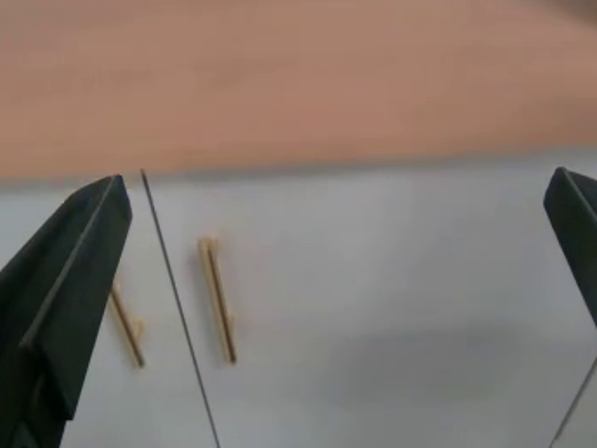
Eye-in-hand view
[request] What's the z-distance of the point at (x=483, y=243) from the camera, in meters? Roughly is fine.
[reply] The depth is 0.44 m.
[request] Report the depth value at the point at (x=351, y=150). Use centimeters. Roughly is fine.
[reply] About 35 cm from the camera.
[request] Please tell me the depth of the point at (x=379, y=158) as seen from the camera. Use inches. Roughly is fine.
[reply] Its depth is about 14 in.
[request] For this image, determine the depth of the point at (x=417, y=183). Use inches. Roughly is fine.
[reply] I'd say 15 in.
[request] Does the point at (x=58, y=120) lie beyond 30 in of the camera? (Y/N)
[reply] N
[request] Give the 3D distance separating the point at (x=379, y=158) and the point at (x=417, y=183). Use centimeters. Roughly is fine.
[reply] That's roughly 4 cm.
